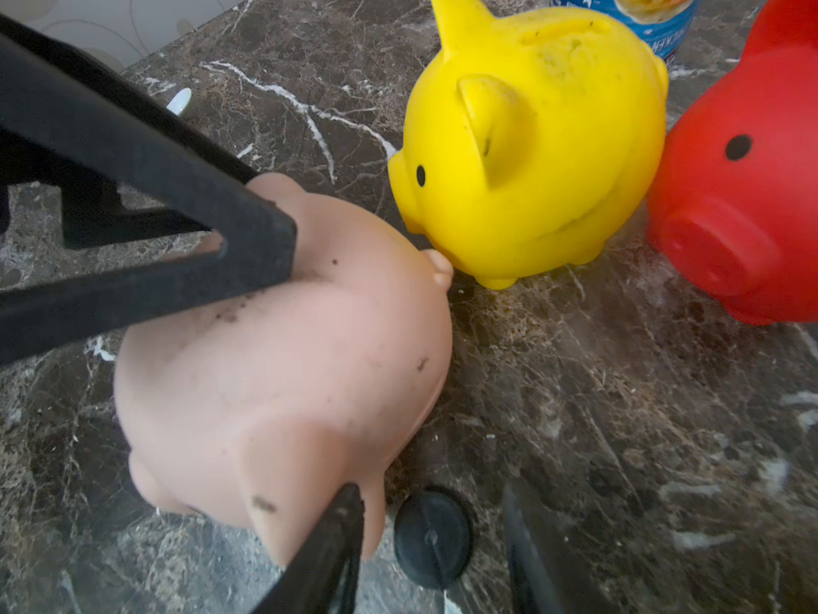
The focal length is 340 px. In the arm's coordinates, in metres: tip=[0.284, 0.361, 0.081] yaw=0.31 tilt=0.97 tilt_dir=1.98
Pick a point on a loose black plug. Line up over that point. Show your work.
Loose black plug: pixel (433, 536)
Spot straight below the gripper: (453, 504)
Offset right in the picture ≈ -0.009 m
Offset up in the picture ≈ -0.012 m
Picture right, in the arm's axes = (cos(yaw), sin(yaw)) = (cos(0.31), sin(0.31)) = (0.952, 0.305)
Picture up, in the arm's axes = (-sin(yaw), cos(yaw)) = (-0.305, 0.952)
Move = offset right × picture right + offset up × picture up = -0.009 × (0.952, 0.305) + (-0.012) × (-0.305, 0.952) = (-0.005, -0.014) m
Target = tip + move = (0.284, 0.361) + (-0.005, -0.014) = (0.279, 0.347) m
Distance to move = √((-0.005)² + (-0.014)²) = 0.015 m
Lined up before moving (within 0.02 m)? 0.015 < 0.02, so yes
